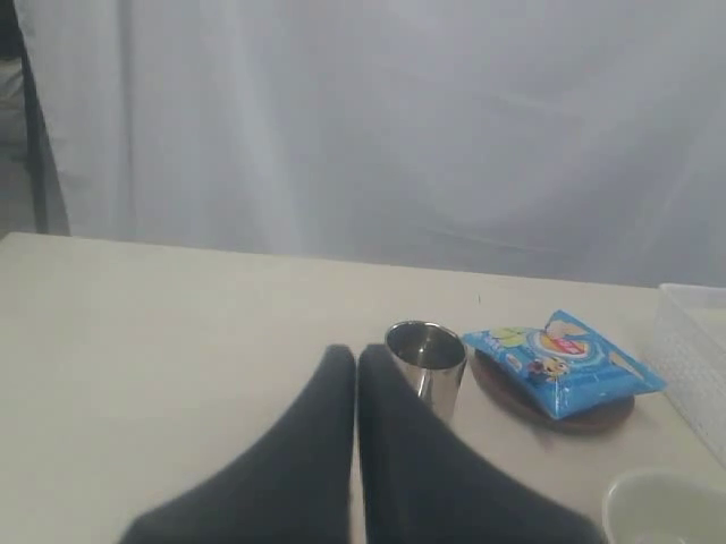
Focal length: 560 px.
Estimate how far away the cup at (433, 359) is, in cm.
45.4
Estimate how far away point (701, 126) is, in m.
1.07
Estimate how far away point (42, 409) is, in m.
0.45
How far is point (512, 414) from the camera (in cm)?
51.5
